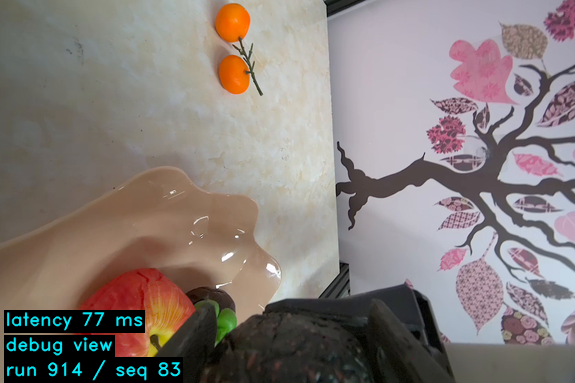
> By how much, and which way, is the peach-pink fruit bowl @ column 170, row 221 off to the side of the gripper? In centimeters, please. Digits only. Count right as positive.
-10.2
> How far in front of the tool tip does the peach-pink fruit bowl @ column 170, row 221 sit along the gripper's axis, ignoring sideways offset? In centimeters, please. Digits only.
10.5
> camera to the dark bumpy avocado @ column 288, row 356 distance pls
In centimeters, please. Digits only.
6.9
